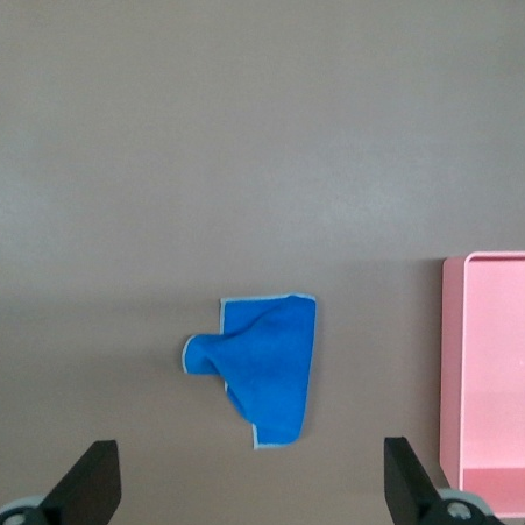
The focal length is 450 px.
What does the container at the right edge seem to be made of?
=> Smooth plastic
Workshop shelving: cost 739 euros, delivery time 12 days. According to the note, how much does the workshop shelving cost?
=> The workshop shelving costs 739 euros.
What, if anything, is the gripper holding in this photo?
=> The gripper isn't holding anything.
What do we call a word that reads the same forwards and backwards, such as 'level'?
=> It is called a palindrome.
If I'm looking through this camera, how far away is the blue cloth at column 263, row 367, in centimetres? Return JSON.
=> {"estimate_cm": 59.1}
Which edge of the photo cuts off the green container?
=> The container isn't green but pink, and the right edge cuts it off.
